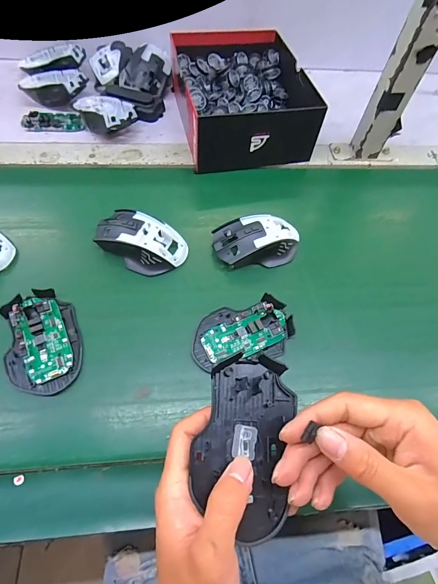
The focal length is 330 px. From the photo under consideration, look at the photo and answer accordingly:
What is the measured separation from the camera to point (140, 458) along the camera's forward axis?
1.012 feet

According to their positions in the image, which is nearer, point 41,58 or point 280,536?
point 280,536

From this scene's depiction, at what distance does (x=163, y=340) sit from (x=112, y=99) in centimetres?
42.7

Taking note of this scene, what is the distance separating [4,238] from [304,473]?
16.28 inches

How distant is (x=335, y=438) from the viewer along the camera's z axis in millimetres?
203

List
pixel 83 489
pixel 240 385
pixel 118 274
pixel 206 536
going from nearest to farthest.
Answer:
pixel 206 536 < pixel 240 385 < pixel 83 489 < pixel 118 274

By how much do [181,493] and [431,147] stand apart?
63.4 cm

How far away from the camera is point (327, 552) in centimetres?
41.5

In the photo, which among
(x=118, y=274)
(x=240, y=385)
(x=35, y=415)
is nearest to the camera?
(x=240, y=385)

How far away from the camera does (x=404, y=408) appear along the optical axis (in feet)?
0.666

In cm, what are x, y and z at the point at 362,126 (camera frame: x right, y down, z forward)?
(22.2, -25.5, 51.2)

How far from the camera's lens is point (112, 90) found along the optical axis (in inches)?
22.80

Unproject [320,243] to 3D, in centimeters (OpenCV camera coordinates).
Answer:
(17.4, -8.3, 56.8)

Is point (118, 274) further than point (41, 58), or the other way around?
point (41, 58)

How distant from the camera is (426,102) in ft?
2.022

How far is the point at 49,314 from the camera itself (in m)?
0.363

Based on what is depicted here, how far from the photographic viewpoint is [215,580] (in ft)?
0.574

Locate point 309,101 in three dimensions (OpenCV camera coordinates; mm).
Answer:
(136, -286, 498)

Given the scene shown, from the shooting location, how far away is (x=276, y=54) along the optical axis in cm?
56.2

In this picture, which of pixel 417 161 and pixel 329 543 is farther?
pixel 417 161

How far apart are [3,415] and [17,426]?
1.8 cm

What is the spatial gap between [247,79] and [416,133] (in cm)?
31.1

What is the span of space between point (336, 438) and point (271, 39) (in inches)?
25.68
